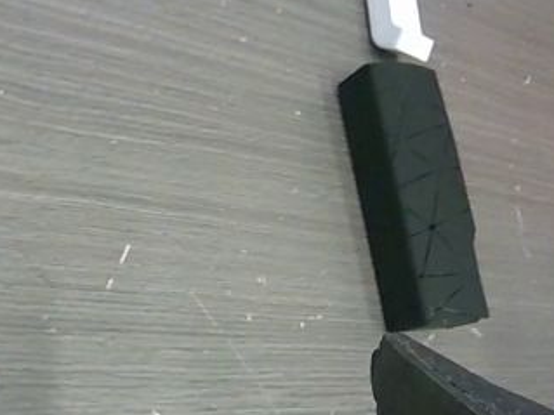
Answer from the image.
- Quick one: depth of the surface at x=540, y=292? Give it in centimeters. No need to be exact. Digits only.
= 51
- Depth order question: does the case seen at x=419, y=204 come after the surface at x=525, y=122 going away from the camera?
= Nope.
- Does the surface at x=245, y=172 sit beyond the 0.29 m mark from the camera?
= Yep.
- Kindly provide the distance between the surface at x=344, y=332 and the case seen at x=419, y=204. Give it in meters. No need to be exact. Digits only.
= 0.09
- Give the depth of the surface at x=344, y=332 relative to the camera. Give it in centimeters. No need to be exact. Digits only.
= 38
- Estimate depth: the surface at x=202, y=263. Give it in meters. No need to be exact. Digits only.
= 0.34
